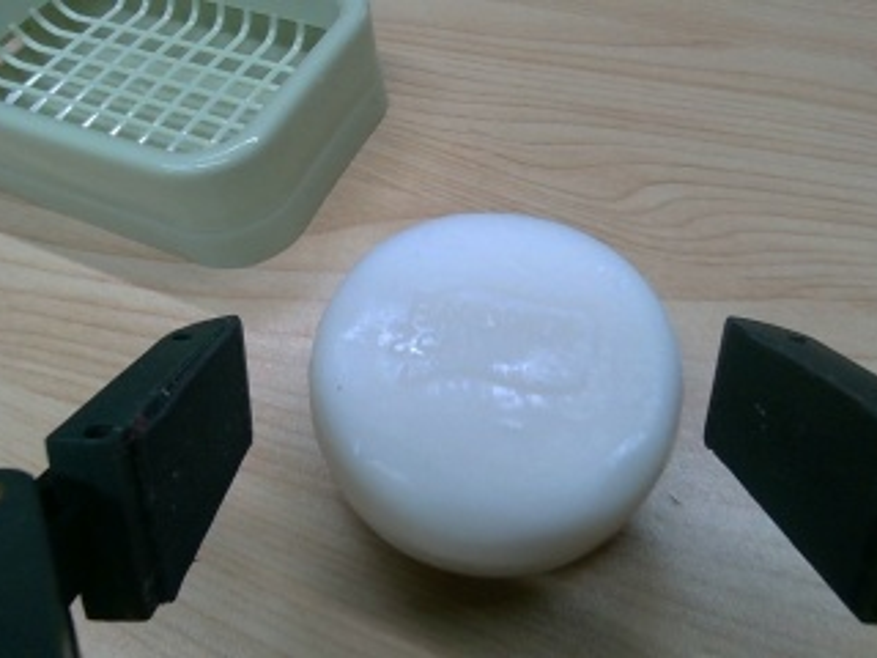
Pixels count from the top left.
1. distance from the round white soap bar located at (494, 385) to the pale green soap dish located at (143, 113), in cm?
13.9 cm
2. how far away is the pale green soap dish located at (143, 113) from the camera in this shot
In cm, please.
17.1 cm
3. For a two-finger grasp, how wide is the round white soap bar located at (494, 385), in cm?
6.1 cm
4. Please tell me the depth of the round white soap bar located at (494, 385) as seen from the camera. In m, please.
0.096 m
